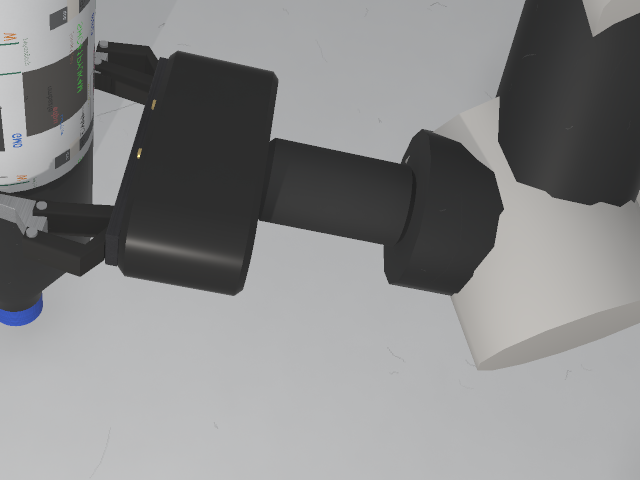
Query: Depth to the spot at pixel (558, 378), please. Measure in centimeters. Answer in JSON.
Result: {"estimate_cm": 53.5}
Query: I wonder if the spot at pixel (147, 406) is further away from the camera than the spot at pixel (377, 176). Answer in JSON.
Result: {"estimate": true}
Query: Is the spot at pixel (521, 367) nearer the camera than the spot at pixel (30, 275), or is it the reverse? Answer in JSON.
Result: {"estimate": "spot at pixel (30, 275)"}
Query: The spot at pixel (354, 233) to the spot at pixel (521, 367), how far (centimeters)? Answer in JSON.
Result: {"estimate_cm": 19.9}
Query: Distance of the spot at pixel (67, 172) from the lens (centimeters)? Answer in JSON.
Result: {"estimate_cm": 37.9}
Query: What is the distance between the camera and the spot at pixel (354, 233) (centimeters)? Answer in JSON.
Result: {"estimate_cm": 40.0}
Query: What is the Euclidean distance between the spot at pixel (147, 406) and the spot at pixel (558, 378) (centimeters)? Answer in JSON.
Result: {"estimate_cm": 26.7}
